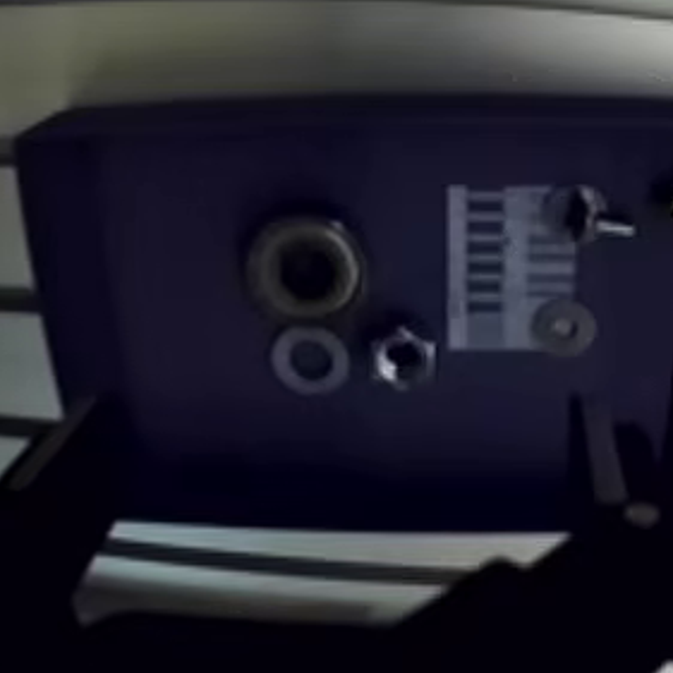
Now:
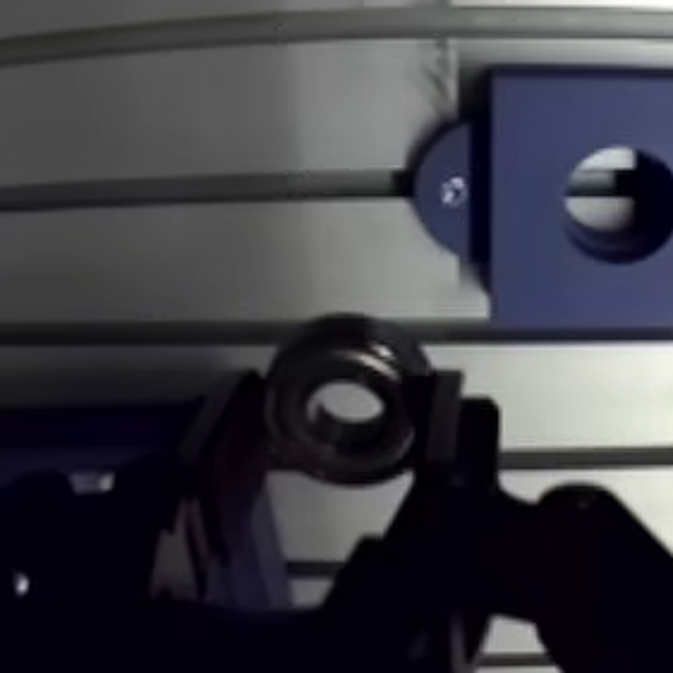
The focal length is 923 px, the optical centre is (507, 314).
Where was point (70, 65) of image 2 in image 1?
out of view
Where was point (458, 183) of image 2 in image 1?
out of view
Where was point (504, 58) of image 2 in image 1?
out of view
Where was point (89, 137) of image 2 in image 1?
out of view
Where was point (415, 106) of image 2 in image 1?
out of view
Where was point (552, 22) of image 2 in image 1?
out of view
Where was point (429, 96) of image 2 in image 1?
out of view
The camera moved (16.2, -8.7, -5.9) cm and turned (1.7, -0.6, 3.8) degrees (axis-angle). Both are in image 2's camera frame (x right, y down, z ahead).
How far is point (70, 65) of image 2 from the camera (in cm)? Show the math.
Match in image 1: out of view, so can't triangulate
Depth ≈ 26.0 cm
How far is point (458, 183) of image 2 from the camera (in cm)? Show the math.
Match in image 1: out of view, so can't triangulate
Depth ≈ 27.2 cm
